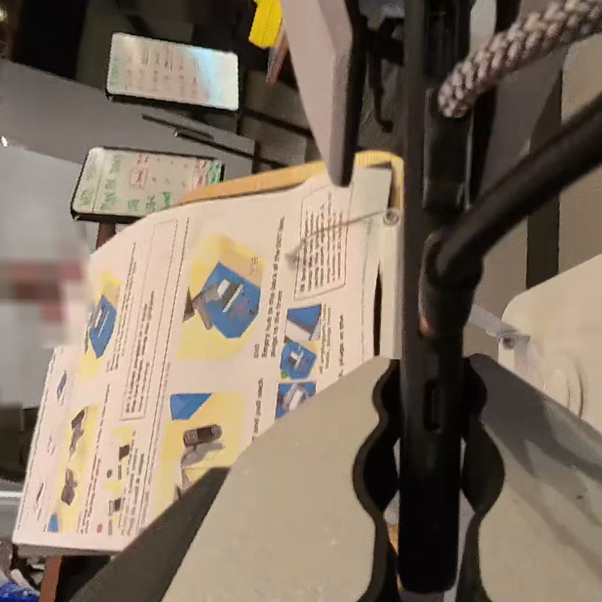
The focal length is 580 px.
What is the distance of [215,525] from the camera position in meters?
0.082

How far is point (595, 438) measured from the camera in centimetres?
8.8

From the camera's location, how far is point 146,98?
173.6 cm

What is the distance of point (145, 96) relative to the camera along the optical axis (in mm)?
1738

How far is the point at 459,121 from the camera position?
0.096 meters

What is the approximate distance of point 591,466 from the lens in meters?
0.081

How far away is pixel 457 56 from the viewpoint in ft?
0.339
